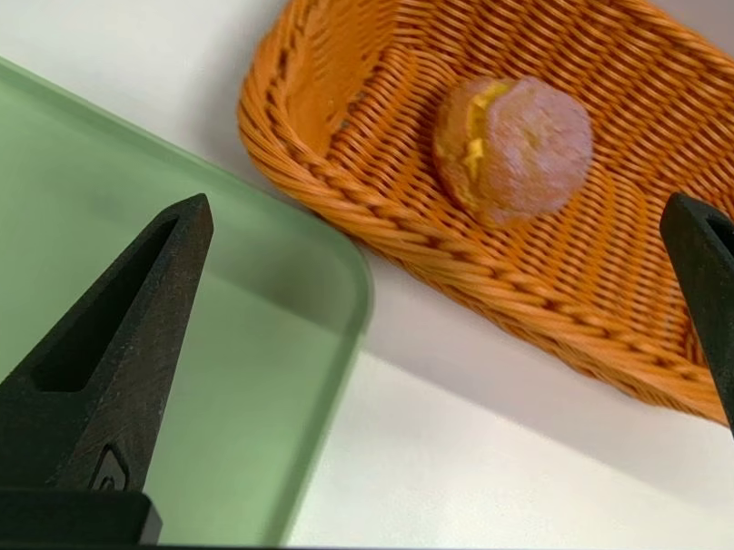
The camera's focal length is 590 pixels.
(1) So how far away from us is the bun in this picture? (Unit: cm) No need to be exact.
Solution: 26 cm
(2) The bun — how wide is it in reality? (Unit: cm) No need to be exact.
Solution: 7 cm
